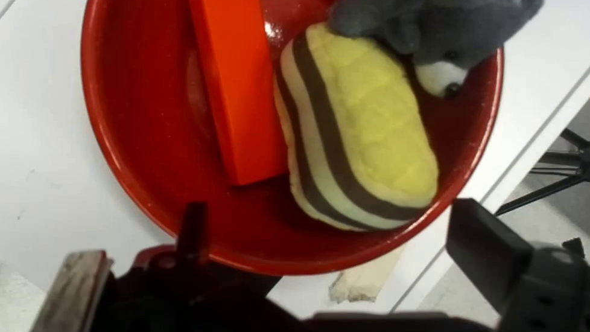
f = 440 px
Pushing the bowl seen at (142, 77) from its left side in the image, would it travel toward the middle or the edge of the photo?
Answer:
the middle
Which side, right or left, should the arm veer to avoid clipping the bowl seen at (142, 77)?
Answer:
right
